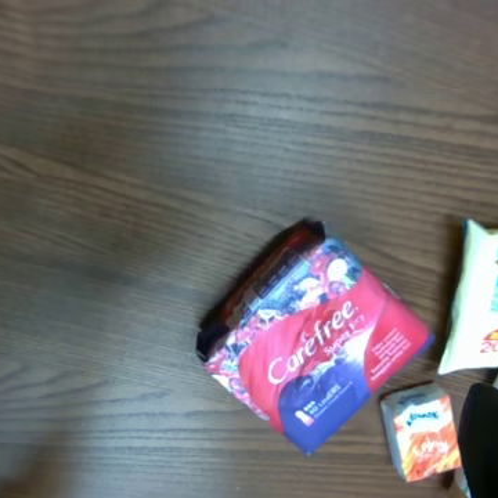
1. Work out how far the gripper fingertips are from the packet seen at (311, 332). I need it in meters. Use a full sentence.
The packet seen at (311, 332) sits 0.216 m from the gripper's fingertips.
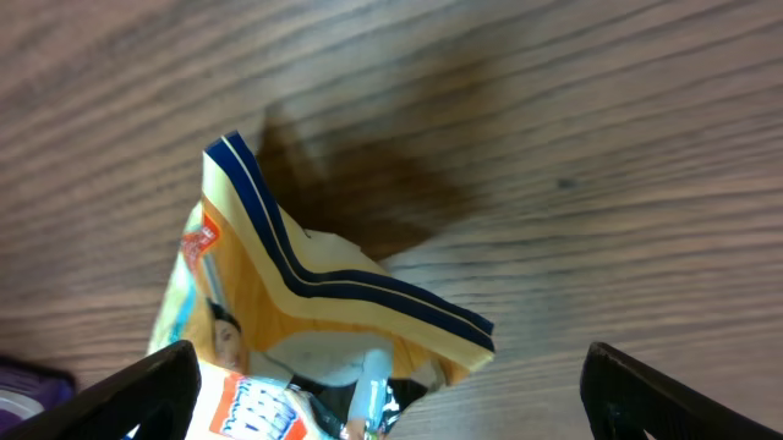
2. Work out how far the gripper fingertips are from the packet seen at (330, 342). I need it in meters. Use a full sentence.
The packet seen at (330, 342) sits 0.034 m from the gripper's fingertips.
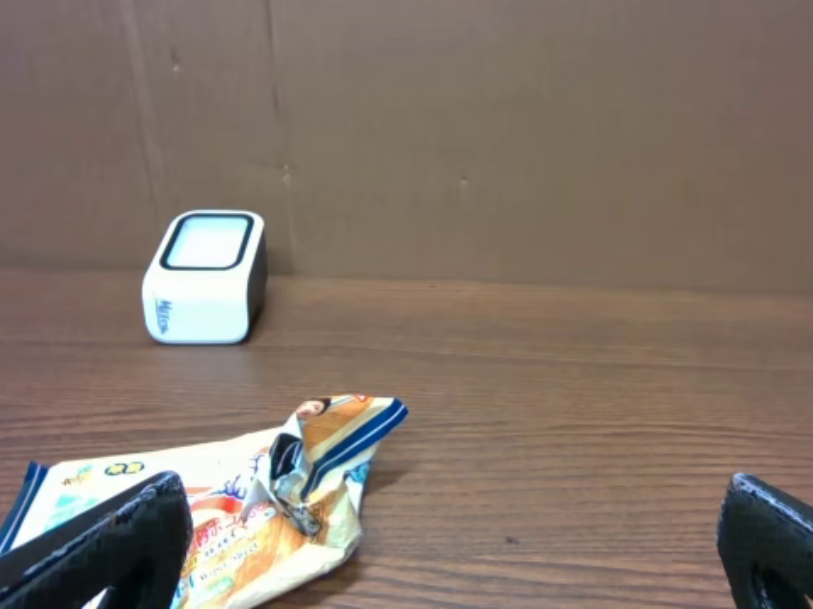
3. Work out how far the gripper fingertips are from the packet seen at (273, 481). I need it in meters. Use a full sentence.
The packet seen at (273, 481) sits 0.206 m from the gripper's fingertips.
